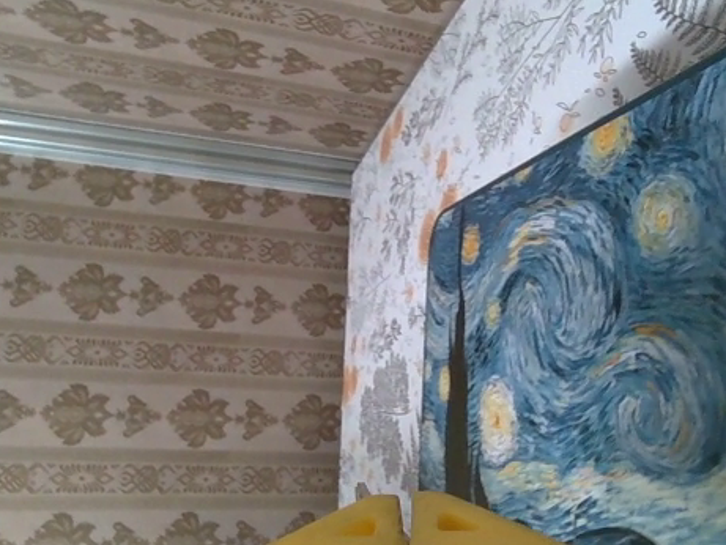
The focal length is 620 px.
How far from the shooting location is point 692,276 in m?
0.098

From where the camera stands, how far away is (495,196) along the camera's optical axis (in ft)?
0.572

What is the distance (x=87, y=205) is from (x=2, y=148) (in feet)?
0.370

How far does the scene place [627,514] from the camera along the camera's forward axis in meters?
0.108

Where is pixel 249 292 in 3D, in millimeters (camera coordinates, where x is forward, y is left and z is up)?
(788, 143, -25)

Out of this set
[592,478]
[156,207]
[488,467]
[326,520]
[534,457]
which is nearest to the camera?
[326,520]

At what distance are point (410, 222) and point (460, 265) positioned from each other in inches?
12.36

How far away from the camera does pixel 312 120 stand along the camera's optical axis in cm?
72.6

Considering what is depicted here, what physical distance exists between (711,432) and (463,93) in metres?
0.357

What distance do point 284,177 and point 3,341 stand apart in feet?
1.240

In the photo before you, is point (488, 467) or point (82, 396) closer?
point (488, 467)

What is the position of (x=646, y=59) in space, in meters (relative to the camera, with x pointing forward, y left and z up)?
(0.231, -0.109, 0.082)

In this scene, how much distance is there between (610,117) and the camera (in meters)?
0.125

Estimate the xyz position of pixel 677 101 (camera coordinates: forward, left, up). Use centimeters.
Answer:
(10.5, -5.5, 3.0)

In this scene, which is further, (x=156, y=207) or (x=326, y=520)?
(x=156, y=207)

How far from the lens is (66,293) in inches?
29.01

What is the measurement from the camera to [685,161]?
102mm

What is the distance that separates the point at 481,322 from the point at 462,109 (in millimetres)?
272

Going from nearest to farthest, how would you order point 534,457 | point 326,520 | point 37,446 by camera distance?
point 326,520 < point 534,457 < point 37,446

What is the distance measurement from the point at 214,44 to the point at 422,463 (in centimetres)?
49.1

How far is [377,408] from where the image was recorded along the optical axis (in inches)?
21.75

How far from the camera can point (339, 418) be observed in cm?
78.1

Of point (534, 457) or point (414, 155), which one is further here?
point (414, 155)
